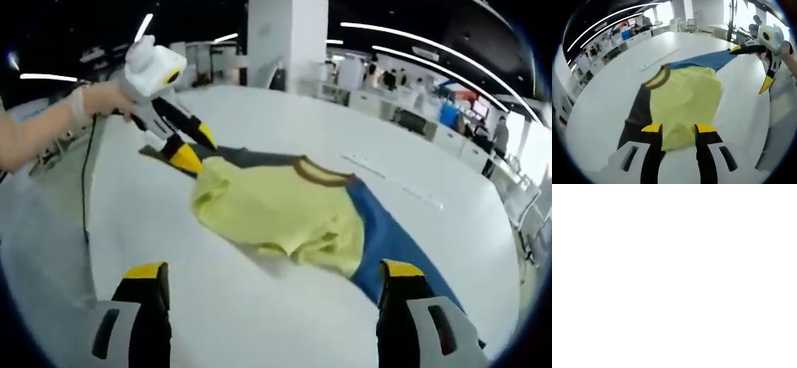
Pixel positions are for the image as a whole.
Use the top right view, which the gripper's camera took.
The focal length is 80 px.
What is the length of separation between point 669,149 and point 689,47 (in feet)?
1.75

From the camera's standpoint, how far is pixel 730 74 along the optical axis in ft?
0.92

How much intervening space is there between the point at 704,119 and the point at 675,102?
3.63 inches

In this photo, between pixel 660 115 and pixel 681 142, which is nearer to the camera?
pixel 681 142

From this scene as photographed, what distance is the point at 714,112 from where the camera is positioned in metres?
0.20

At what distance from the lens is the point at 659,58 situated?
415 millimetres

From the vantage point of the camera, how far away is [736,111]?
184mm

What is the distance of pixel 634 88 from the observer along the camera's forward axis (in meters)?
0.29

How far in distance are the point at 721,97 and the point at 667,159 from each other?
0.22 m

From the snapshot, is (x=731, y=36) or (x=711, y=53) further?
(x=731, y=36)

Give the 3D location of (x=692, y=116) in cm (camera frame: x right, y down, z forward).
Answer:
(3.7, 6.7, 19.6)

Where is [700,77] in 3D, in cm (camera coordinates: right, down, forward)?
(7.3, -4.1, 25.2)

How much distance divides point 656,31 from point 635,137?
3.41 metres

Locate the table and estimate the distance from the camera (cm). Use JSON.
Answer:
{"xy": [609, 111], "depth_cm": 22.6}

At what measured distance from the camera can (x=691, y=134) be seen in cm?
15.1

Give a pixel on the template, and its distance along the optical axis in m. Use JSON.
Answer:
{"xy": [659, 59], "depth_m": 0.404}

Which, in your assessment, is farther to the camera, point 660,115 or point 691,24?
point 691,24

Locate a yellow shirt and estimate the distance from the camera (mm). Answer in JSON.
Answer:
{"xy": [684, 101], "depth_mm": 226}

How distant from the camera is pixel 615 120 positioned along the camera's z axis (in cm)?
20.2

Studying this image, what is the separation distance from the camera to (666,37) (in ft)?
2.34
